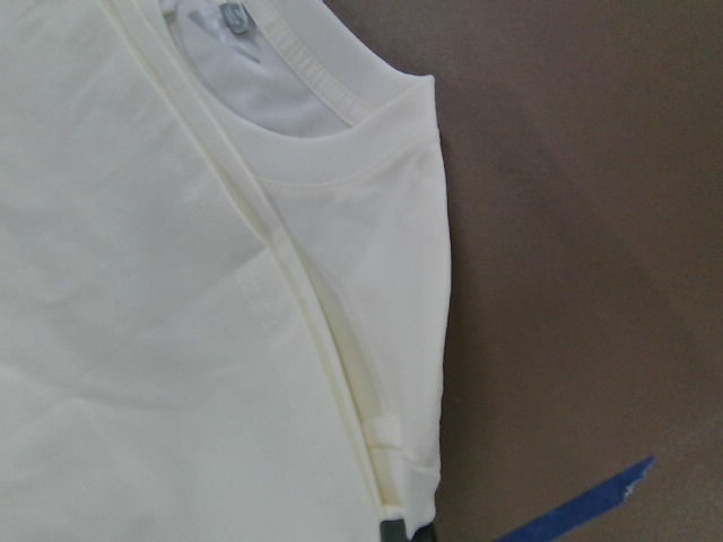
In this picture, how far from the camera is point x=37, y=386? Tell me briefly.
Estimated at 24.8 cm.
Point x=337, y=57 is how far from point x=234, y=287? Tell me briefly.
About 11.0 cm, straight-line.
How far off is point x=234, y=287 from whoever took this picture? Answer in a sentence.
It's roughly 22.7 cm from the lens.
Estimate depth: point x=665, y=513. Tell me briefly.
Approximately 19.6 cm.
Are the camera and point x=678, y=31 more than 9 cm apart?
Yes
